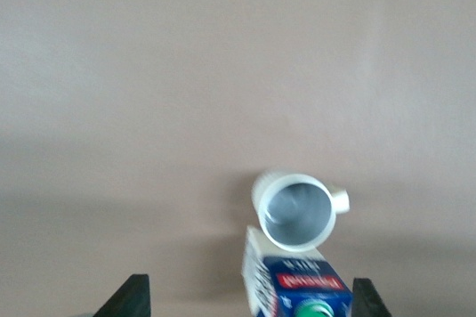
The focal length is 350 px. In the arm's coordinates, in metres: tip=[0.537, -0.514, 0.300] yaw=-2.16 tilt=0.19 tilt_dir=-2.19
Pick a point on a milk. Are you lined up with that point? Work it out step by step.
Milk: at (296, 309)
Going straight down, the gripper lands at: (224, 193)
Offset right in the picture ≈ 0.048 m
Offset up in the picture ≈ -0.066 m
Picture right, in the arm's axes = (cos(yaw), sin(yaw)) = (cos(-2.16), sin(-2.16)) = (-0.556, -0.831)
Picture up, in the arm's axes = (-sin(yaw), cos(yaw)) = (0.831, -0.556)
Move = offset right × picture right + offset up × picture up = 0.048 × (-0.556, -0.831) + (-0.066) × (0.831, -0.556) = (-0.082, -0.003) m
New position = tip + move = (0.537, -0.514) + (-0.082, -0.003) = (0.455, -0.517) m
Distance to move = √((-0.082)² + (-0.003)²) = 0.082 m
Lined up (within 0.02 m)? 0.082 ≥ 0.02, so no
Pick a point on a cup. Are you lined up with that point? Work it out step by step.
Cup: at (294, 209)
Going straight down, the gripper lands at: (224, 193)
Offset right in the picture ≈ 0.093 m
Offset up in the picture ≈ -0.027 m
Picture right, in the arm's axes = (cos(yaw), sin(yaw)) = (cos(-2.16), sin(-2.16)) = (-0.556, -0.831)
Picture up, in the arm's axes = (-sin(yaw), cos(yaw)) = (0.831, -0.556)
Move = offset right × picture right + offset up × picture up = 0.093 × (-0.556, -0.831) + (-0.027) × (0.831, -0.556) = (-0.074, -0.062) m
New position = tip + move = (0.537, -0.514) + (-0.074, -0.062) = (0.463, -0.576) m
Distance to move = √((-0.074)² + (-0.062)²) = 0.097 m
Lined up (within 0.02 m)? 0.097 ≥ 0.02, so no
